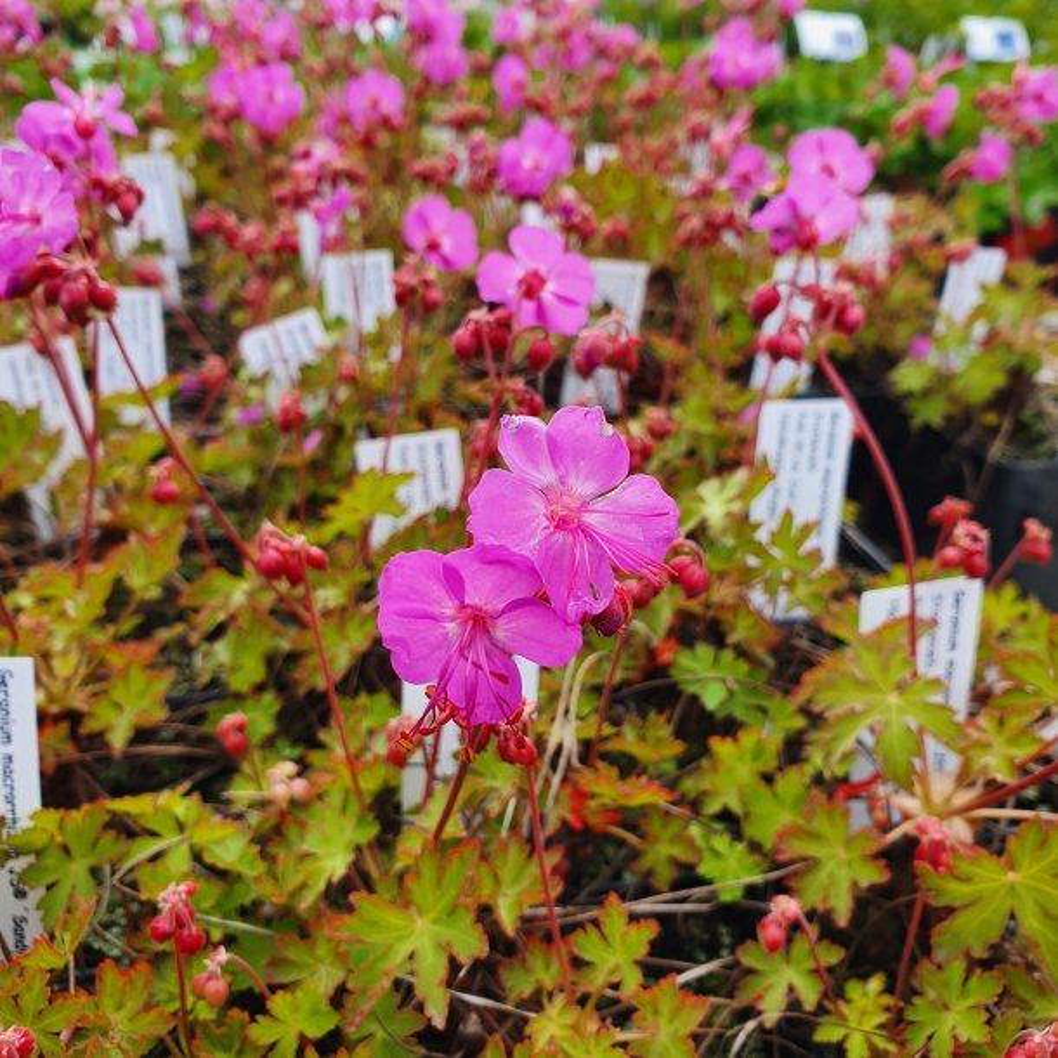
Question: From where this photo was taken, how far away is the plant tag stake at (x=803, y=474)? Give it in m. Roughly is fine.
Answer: ~0.56 metres

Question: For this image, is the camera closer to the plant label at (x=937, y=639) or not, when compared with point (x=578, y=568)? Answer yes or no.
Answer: no

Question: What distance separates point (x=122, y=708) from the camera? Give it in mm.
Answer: ~501 millimetres

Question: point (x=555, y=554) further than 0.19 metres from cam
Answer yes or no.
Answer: yes

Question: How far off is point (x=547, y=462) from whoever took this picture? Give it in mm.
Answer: ~360 millimetres

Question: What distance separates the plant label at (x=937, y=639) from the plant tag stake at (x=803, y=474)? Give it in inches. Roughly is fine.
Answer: ~3 inches

